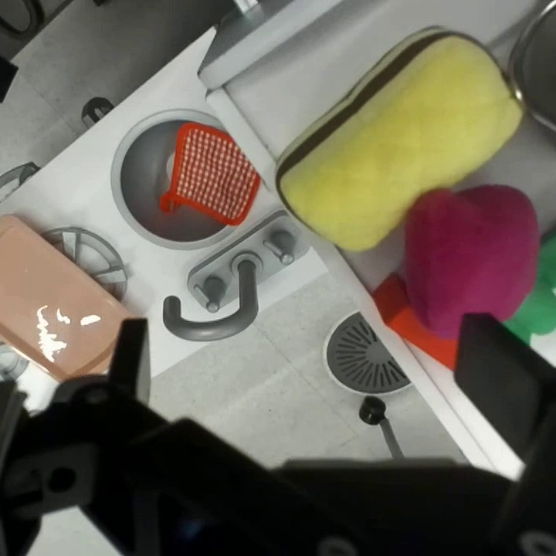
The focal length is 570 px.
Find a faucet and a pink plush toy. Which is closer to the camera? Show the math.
Faucet: pixel (212, 328), depth ~ 55.4 cm
Pink plush toy: pixel (471, 255), depth ~ 20.0 cm
Comparison: 20.0 < 55.4
Answer: pink plush toy
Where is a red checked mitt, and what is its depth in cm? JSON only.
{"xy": [216, 174], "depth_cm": 65.7}
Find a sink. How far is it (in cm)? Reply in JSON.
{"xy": [143, 181], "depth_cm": 68.3}
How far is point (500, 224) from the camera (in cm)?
20.4
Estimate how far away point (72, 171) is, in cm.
65.6
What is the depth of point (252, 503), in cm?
7.8
